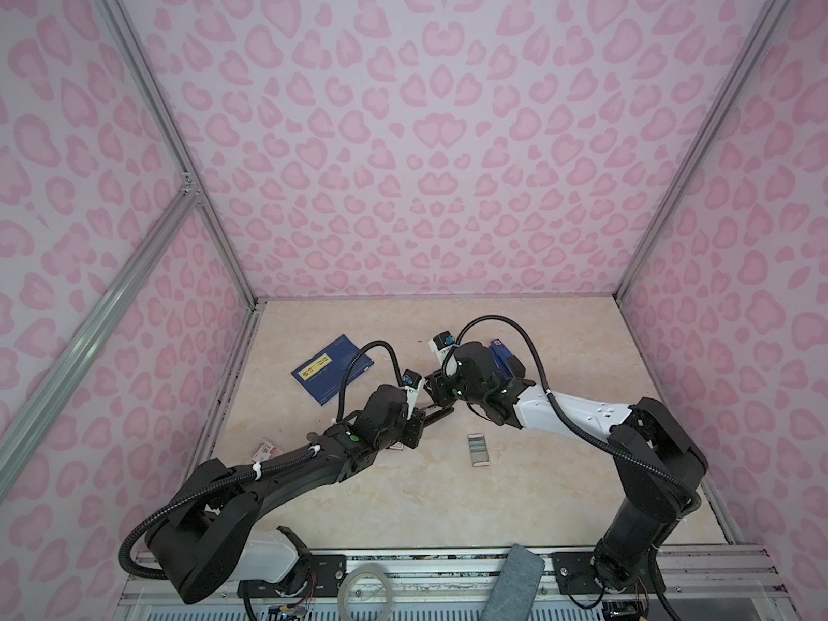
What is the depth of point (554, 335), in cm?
114.3
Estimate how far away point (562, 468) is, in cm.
89.3
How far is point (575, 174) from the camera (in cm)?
96.7
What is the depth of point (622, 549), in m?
0.621
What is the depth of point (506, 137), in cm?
90.4
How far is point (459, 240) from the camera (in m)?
1.109
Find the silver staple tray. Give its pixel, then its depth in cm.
(477, 446), 91.5 cm
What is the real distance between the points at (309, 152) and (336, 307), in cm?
45.9
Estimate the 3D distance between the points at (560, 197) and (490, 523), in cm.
81.2
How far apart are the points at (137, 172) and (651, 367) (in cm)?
135.8
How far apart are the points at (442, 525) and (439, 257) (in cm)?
71.4
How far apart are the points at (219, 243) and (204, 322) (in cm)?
21.9
